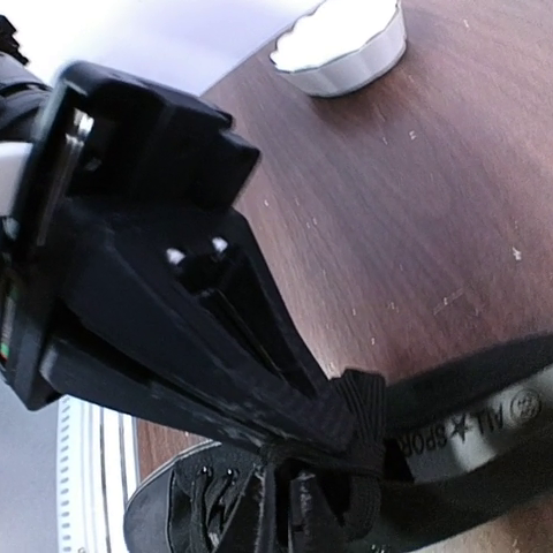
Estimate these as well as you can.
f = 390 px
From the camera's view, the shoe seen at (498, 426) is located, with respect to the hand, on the right.
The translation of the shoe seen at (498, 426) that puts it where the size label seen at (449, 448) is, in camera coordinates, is 17 mm left, 10 mm down and 8 mm forward.
